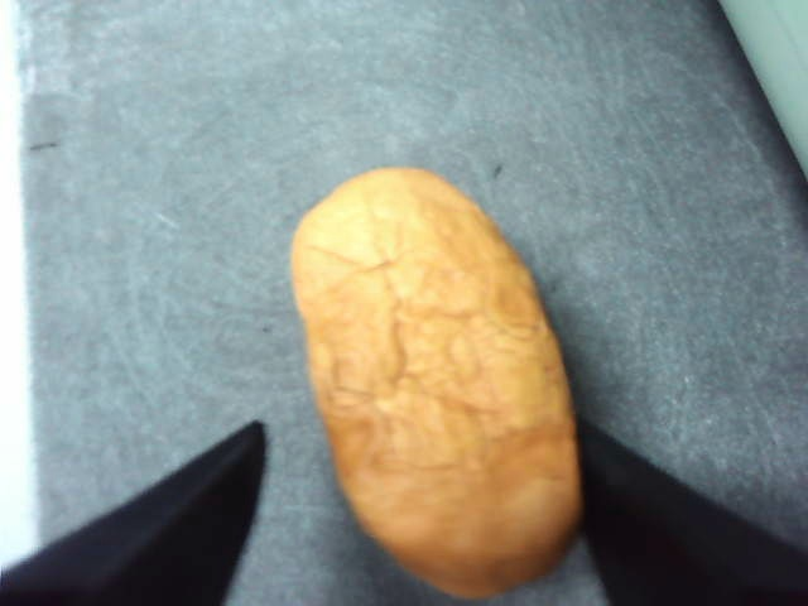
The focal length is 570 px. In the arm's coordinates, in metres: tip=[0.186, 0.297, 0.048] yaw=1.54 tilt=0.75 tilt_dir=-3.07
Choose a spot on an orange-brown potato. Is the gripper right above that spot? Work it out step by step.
Orange-brown potato: at (436, 379)
Spot straight below the gripper: (418, 437)
Gap right in the image ~ 0.005 m
Gap up in the image ~ 0.007 m
Image right, in the arm's axes = (cos(yaw), sin(yaw)) = (cos(1.54), sin(1.54)) = (0.031, 1.000)
Image up, in the arm's axes = (-sin(yaw), cos(yaw)) = (-1.000, 0.031)
Move = gap right * image right + gap up * image up = 0.005 * (0.031, 1.000) + 0.007 * (-1.000, 0.031) = (-0.007, 0.005) m
Goal = tip + move = (0.186, 0.297) + (-0.007, 0.005) = (0.179, 0.302) m
Distance to move = sqrt((-0.007)**2 + 0.005**2) = 0.009 m
Lined up (within 0.02 m)? 0.009 < 0.02, so yes
